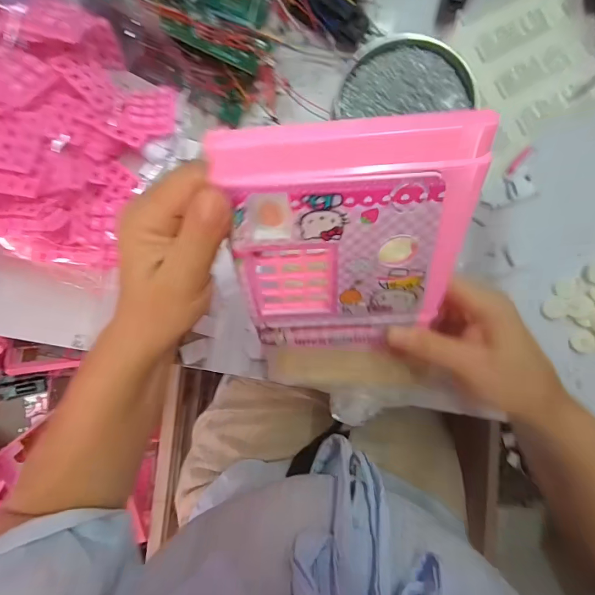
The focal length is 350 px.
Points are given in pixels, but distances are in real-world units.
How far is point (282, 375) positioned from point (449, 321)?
0.157 metres

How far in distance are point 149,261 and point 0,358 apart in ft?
1.885

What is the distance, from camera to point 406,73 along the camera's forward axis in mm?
359

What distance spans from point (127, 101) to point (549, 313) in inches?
18.78

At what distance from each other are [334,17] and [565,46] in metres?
0.242

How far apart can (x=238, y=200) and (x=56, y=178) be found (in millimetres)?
254

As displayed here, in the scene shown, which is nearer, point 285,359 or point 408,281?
point 408,281

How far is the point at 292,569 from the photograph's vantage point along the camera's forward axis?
21.4 centimetres

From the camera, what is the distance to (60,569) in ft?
0.735

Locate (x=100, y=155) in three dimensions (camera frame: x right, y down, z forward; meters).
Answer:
(-0.193, -0.139, 0.342)

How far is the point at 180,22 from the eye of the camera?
0.341m

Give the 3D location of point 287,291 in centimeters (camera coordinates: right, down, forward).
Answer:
(-0.7, -0.4, 22.4)

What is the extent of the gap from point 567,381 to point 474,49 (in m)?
0.360

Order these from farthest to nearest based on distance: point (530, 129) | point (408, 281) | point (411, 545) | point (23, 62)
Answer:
1. point (530, 129)
2. point (23, 62)
3. point (411, 545)
4. point (408, 281)

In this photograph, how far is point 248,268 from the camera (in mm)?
205

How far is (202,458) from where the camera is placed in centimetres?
43.6

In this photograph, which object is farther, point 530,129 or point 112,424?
point 530,129

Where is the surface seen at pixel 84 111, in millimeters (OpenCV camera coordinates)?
(-205, -178, 335)

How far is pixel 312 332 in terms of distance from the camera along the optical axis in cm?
25.5

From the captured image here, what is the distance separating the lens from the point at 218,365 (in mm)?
371

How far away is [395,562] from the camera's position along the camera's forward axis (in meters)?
0.232

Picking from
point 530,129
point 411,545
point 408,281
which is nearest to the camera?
point 408,281

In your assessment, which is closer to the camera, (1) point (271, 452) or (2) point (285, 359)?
(2) point (285, 359)
